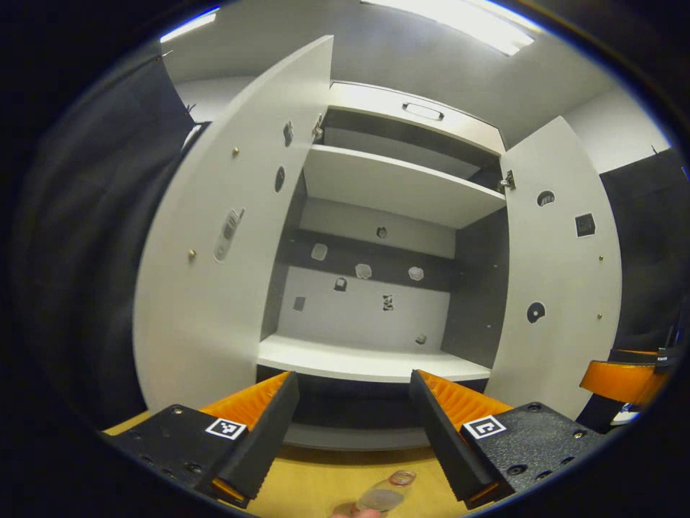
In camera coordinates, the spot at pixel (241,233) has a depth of 22.7 centimeters.
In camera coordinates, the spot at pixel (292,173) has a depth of 35.5 centimeters.
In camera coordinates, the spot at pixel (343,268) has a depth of 68.2 centimeters.
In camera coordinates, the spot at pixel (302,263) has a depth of 67.5 centimeters.
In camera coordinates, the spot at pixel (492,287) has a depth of 48.0 centimeters.
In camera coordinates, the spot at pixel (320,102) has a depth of 35.6 centimeters.
